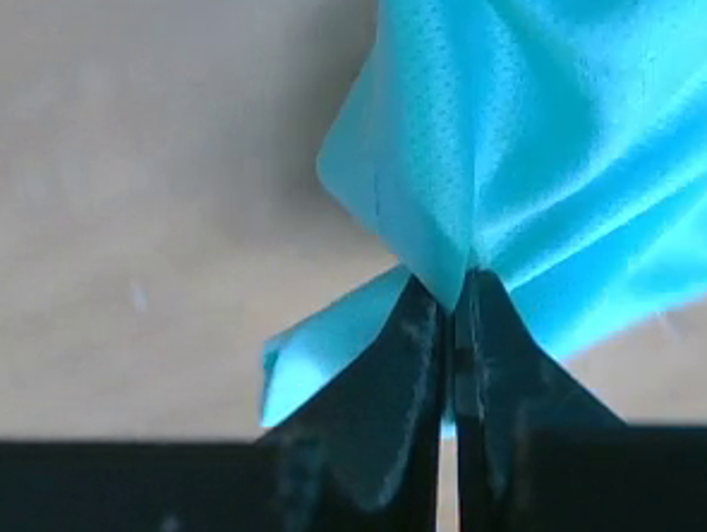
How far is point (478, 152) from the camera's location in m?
0.15

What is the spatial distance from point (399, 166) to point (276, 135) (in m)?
0.07

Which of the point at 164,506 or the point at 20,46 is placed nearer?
the point at 164,506

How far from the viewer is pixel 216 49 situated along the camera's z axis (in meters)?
0.19

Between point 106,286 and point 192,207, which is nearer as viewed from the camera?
point 192,207

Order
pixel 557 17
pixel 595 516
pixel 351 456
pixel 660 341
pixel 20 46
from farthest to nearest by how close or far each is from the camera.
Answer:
pixel 660 341, pixel 20 46, pixel 557 17, pixel 351 456, pixel 595 516

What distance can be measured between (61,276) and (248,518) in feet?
0.73

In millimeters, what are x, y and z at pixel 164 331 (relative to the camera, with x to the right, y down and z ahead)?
(-50, 17, 265)

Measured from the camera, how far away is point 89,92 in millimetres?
202

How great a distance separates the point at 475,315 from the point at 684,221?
0.310 ft

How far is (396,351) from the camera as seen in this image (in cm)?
10.6

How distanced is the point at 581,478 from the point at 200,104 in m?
0.18

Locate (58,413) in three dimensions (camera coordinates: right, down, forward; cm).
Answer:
(-8.5, 4.2, 29.2)

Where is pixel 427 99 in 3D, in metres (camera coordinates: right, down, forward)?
(0.011, -0.026, 0.143)

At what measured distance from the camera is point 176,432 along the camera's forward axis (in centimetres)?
30.3

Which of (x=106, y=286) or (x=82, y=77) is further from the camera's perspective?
(x=106, y=286)

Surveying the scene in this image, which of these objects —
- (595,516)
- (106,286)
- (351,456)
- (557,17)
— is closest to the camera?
(595,516)

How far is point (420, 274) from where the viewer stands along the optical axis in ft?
0.47

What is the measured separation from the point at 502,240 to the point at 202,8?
76mm

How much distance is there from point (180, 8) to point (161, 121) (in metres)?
0.03

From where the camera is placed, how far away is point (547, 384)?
0.10m

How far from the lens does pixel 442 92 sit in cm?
14.3

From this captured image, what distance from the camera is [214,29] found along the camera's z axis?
0.624ft
